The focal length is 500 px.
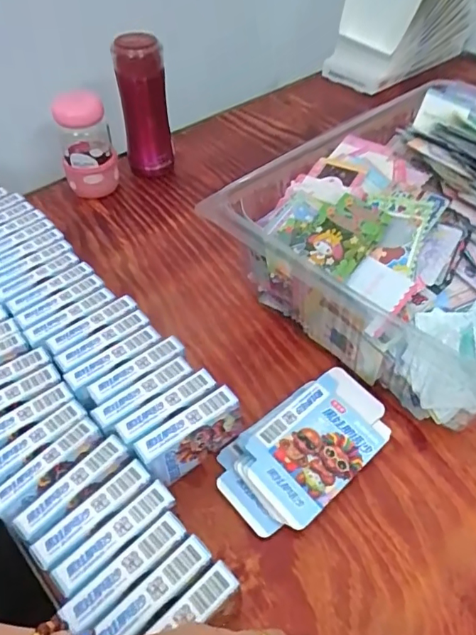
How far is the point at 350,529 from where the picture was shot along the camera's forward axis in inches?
16.07

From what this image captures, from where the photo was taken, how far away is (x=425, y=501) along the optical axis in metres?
0.422

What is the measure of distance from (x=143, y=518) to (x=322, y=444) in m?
0.172

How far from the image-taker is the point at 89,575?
32.7 centimetres

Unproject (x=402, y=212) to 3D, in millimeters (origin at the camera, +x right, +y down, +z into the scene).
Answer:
(160, -103, 482)

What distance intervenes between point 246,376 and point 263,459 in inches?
4.46

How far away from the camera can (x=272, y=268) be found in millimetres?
516

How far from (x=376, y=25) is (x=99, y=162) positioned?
67.6 cm

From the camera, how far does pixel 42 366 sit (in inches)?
17.34

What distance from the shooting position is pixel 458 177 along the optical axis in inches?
21.08

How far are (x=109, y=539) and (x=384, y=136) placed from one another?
555 mm

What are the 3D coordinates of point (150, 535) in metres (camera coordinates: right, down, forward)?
(-0.060, 0.151, 0.343)

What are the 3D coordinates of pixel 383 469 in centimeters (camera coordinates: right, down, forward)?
(13.0, 13.5, 43.9)

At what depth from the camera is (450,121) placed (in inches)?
25.84

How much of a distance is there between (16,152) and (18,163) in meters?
0.038

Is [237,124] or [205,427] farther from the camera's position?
[237,124]

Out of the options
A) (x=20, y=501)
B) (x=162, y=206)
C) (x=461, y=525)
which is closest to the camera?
(x=20, y=501)

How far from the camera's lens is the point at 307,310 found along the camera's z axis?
0.506 metres

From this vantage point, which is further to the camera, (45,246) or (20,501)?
(45,246)

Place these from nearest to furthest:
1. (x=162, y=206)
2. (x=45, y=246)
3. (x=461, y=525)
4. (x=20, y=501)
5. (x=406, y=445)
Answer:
(x=20, y=501)
(x=461, y=525)
(x=406, y=445)
(x=45, y=246)
(x=162, y=206)

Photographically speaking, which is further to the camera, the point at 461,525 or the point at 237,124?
the point at 237,124

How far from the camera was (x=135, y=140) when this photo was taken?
84.3 centimetres

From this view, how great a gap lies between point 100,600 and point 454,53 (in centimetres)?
123.7
